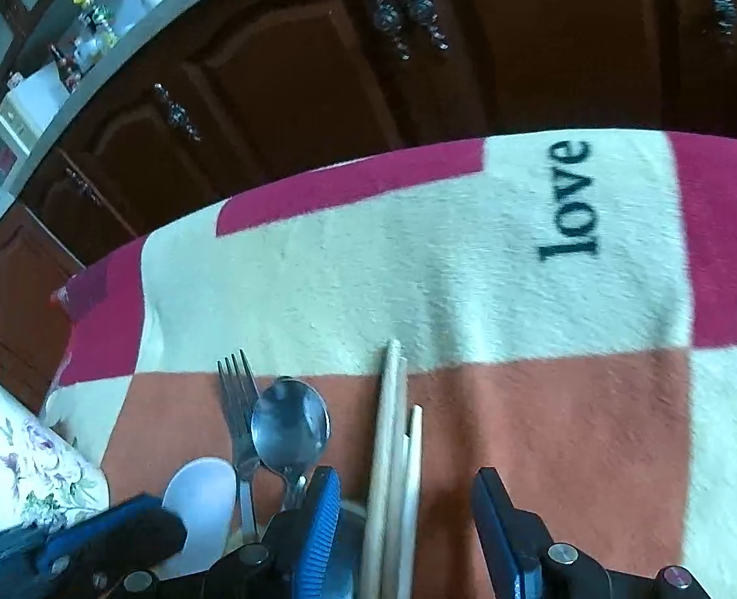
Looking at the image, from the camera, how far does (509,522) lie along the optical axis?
0.079 meters

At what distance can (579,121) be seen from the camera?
0.466 m

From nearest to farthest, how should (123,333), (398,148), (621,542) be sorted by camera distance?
(621,542) → (123,333) → (398,148)

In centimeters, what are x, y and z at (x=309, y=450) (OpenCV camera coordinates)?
(-2.5, 6.1, 15.3)

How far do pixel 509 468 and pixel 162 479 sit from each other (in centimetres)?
18.8

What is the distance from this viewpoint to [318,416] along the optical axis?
0.524 feet

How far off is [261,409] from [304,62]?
53.2 centimetres

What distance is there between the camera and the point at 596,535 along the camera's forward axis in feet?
0.313

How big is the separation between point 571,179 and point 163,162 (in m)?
0.791

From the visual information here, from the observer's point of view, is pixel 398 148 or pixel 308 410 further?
pixel 398 148

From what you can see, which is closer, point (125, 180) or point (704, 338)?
point (704, 338)

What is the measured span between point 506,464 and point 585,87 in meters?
0.523

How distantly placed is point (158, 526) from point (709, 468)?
194 mm

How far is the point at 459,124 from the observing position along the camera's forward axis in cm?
53.7

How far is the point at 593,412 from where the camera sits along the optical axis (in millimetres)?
119

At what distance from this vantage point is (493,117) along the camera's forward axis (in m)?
0.512

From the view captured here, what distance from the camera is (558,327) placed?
13.8 centimetres

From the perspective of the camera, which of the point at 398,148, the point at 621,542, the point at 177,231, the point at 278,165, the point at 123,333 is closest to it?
the point at 621,542

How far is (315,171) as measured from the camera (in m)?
0.210

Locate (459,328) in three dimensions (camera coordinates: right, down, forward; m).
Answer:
(0.037, 0.011, 0.157)

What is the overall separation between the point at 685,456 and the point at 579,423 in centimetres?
4.3

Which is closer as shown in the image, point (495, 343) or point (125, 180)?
point (495, 343)

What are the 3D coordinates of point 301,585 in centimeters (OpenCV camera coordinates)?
(-1.5, 5.5, 6.3)
